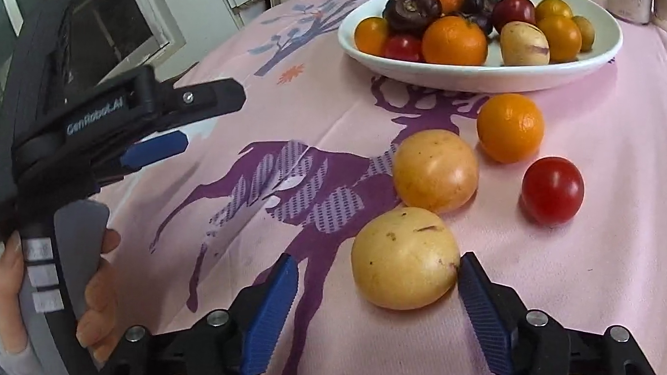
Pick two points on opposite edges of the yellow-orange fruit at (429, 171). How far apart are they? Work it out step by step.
Physical span ≈ 4.1 cm
Endpoints: (392, 171), (479, 171)
Span in pixels = 479 − 392 = 87 px
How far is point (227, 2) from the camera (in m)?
1.131
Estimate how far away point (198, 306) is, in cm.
14.1
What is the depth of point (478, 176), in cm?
14.1
